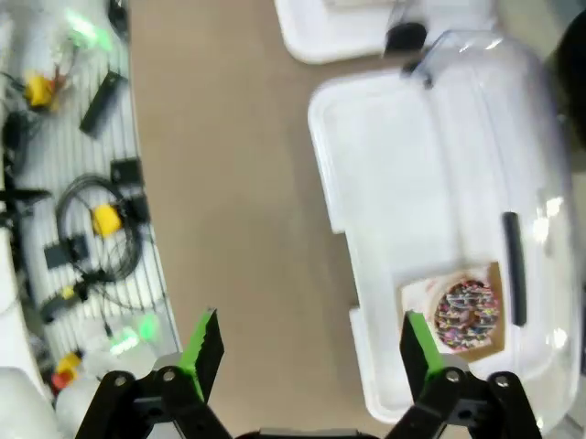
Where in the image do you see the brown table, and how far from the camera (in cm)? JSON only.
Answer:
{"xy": [237, 182], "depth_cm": 43.8}

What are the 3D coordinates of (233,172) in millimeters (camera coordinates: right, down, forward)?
(-80, -75, 438)

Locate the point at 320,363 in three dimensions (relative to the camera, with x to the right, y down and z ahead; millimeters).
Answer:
(39, 188, 436)

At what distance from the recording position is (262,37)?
0.417 m

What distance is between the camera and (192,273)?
1.490ft

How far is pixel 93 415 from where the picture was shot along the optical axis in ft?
0.250

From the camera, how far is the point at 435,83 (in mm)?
377

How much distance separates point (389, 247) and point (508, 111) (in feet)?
0.862

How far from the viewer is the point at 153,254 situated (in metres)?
0.616

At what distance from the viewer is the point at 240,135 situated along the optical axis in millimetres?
433

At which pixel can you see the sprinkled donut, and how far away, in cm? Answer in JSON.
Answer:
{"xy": [469, 309], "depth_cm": 36.9}

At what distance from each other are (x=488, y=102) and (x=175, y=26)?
48.0cm

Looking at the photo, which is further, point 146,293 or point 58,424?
point 146,293

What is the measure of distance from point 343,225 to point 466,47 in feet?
1.000

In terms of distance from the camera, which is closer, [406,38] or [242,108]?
[406,38]

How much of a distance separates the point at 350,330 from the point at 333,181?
0.652 ft

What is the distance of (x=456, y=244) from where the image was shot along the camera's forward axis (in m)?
0.398

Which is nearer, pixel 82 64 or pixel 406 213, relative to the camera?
pixel 406 213

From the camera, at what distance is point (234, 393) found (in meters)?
0.455
